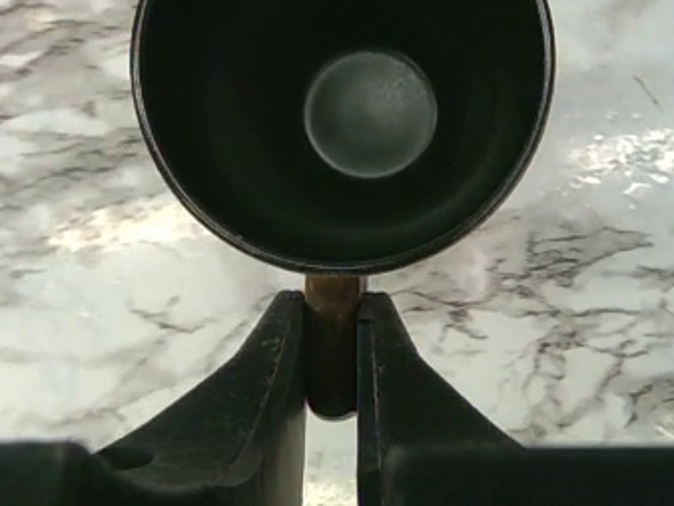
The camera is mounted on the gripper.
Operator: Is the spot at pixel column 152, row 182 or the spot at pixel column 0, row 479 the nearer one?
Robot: The spot at pixel column 0, row 479 is nearer.
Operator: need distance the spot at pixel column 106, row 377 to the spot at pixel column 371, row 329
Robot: I'd say 20.1 cm.
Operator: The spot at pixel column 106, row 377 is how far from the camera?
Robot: Approximately 29.9 cm.
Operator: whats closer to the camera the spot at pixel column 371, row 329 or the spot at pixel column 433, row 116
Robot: The spot at pixel column 371, row 329, by the look of it.
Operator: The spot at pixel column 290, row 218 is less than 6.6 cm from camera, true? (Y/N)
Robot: N
